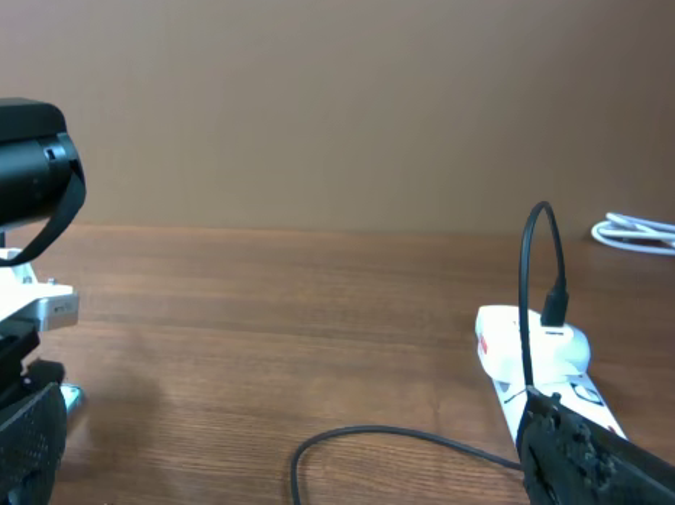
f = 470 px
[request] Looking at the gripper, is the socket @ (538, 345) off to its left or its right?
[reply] The answer is right.
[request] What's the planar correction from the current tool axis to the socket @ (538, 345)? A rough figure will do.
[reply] It's 17 centimeters to the right and 12 centimeters down in the gripper's frame.
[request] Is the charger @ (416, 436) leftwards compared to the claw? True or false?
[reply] False.
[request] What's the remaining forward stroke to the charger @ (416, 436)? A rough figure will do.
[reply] Roughly 17 centimeters.
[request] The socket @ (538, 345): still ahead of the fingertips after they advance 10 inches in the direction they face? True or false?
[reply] False.
